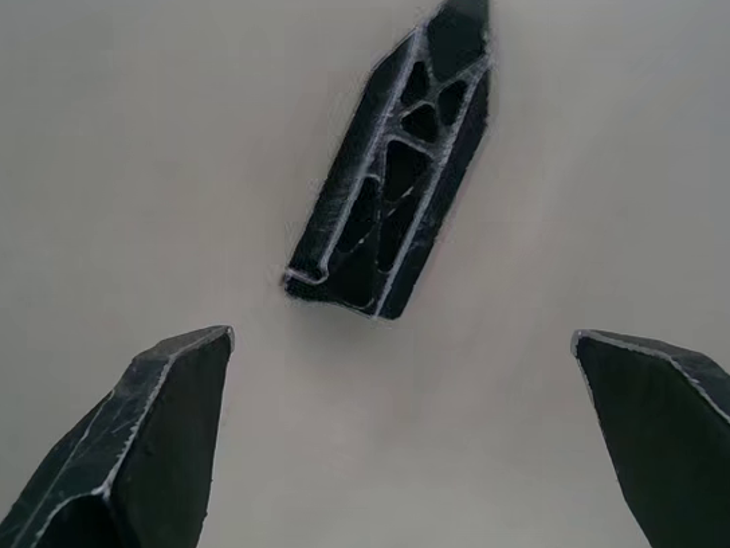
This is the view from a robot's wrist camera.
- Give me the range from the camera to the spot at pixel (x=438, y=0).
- 115 mm.
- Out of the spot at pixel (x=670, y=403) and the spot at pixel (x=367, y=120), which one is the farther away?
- The spot at pixel (x=367, y=120).
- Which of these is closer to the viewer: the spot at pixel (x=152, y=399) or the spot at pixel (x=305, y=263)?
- The spot at pixel (x=152, y=399).
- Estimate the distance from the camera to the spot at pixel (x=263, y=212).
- 124 mm.
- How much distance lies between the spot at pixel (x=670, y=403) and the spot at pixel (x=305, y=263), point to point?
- 72 mm.
